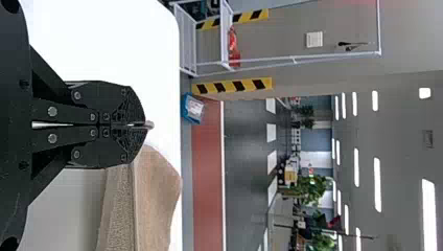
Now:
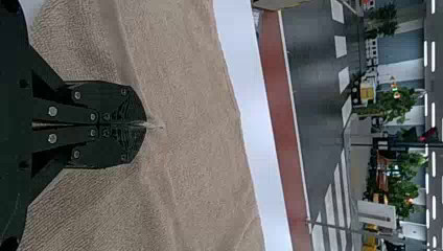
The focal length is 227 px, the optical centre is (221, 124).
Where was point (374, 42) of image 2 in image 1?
[298, 131]
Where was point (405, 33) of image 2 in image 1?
[320, 130]
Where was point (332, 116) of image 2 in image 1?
[259, 194]
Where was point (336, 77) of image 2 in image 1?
[266, 159]
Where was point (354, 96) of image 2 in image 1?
[280, 177]
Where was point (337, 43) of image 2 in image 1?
[269, 129]
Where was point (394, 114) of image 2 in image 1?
[310, 198]
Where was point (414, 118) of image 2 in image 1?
[326, 202]
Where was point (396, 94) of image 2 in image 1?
[312, 180]
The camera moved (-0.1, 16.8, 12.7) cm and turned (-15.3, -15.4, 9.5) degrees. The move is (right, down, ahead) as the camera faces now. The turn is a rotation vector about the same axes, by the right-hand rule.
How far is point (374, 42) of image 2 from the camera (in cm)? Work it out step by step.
Match in image 1: (298, 131)
Lens distortion: small
With the camera's turn undone = (298, 131) rotated by (15.3, 15.4, -9.5) degrees = (374, 44)
Parallax in y = 44 − 42 = 2 px, too small to triangulate
Depth by eye ≈ 1187.8 cm
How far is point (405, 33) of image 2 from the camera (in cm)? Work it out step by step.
Match in image 1: (320, 130)
Lens distortion: small
With the camera's turn undone = (320, 130) rotated by (15.3, 15.4, -9.5) degrees = (405, 37)
Parallax in y = 37 − 33 = 4 px, too small to triangulate
Depth by eye ≈ 1111.0 cm
